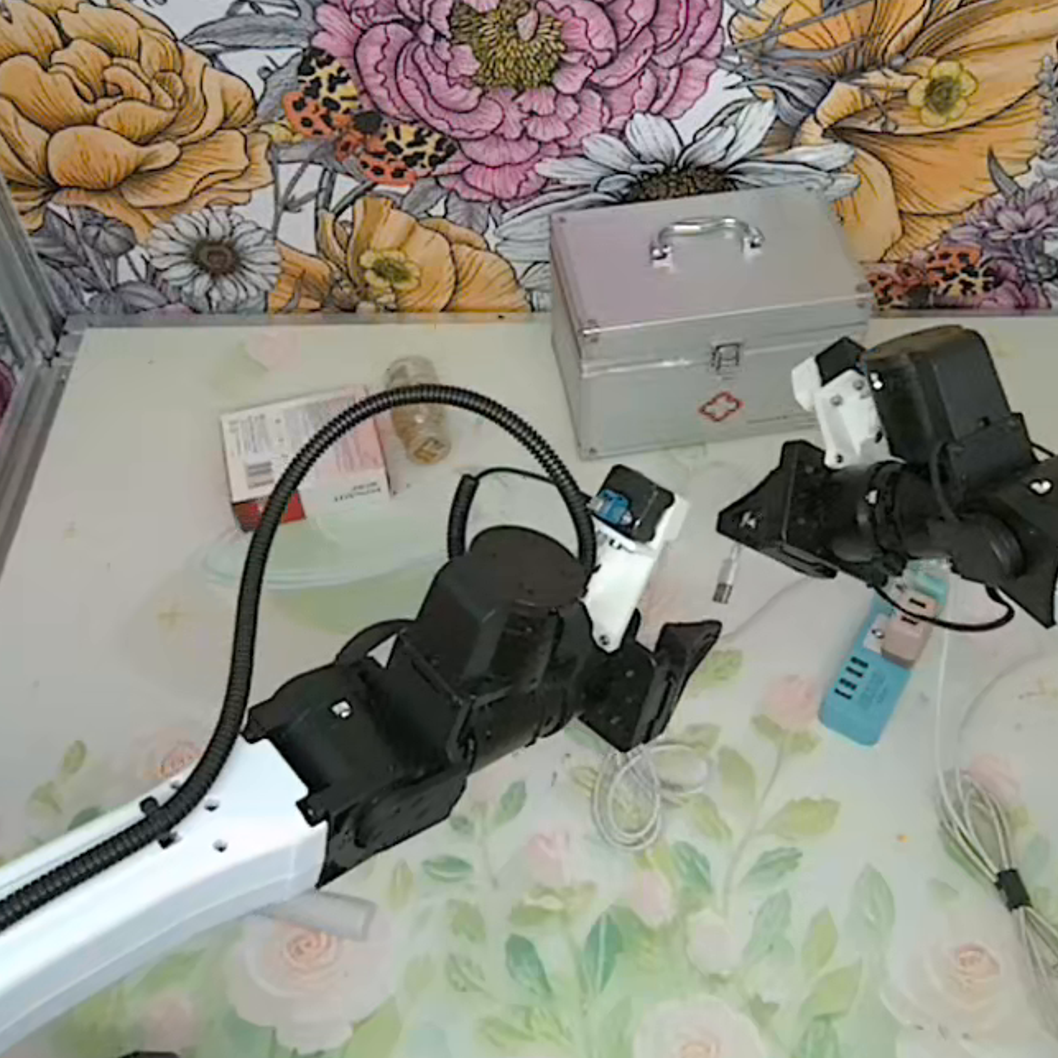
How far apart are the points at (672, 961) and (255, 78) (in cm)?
77.6
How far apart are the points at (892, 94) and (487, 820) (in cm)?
68.7
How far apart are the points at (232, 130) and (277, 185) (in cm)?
6.6
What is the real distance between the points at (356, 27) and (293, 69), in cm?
7.2
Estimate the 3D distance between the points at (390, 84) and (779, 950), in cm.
75.1
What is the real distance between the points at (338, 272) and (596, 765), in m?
0.569
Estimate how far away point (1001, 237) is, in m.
1.211
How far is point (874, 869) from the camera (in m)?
0.895
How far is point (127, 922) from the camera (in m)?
0.474
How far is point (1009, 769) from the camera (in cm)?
94.1
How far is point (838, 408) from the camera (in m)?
0.785
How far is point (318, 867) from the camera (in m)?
0.539
